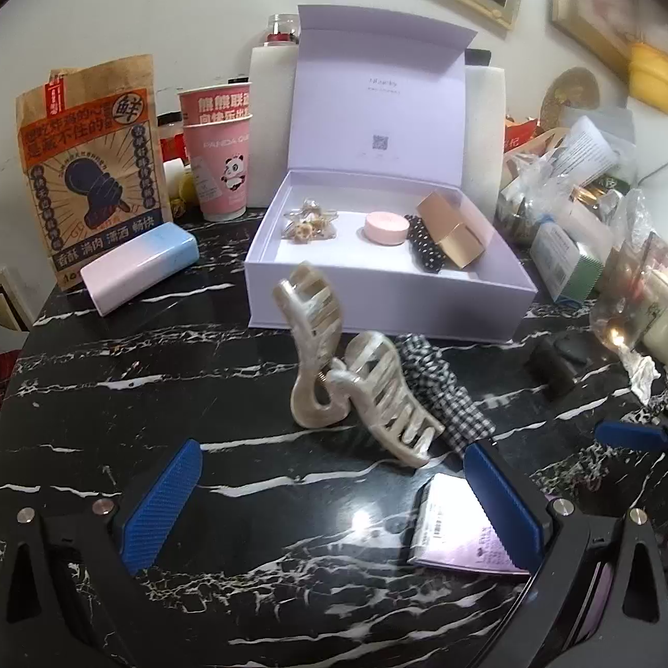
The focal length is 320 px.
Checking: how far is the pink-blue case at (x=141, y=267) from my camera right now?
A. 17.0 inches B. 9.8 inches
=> B. 9.8 inches
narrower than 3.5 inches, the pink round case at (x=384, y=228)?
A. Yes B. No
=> A. Yes
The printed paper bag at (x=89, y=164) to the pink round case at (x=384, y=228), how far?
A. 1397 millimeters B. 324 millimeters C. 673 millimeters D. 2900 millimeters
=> B. 324 millimeters
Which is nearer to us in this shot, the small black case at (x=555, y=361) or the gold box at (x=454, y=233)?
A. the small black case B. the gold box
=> A. the small black case
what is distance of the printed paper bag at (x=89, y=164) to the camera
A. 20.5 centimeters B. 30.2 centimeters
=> A. 20.5 centimeters
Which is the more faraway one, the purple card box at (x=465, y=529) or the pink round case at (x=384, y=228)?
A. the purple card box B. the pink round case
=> B. the pink round case
